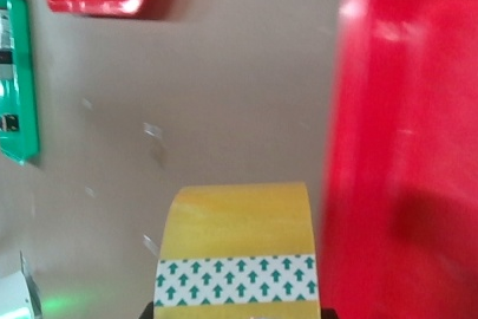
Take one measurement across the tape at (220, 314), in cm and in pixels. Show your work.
True span ≈ 5.1 cm
Edge pixels: (155, 317), (319, 312)
Span in pixels = √((319 − 155)² + (317 − 312)²) = 164 px
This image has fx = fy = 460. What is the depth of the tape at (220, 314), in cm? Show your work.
Distance from the camera = focal length × true span ÷ span in pixels = 460 × 5.1 ÷ 164 = 14.3 cm
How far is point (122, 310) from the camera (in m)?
0.61
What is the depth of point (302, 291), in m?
0.14
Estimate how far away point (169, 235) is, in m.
0.16
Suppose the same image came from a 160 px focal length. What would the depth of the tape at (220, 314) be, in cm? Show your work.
Distance from the camera = focal length × true span ÷ span in pixels = 160 × 5.1 ÷ 164 = 5.0 cm
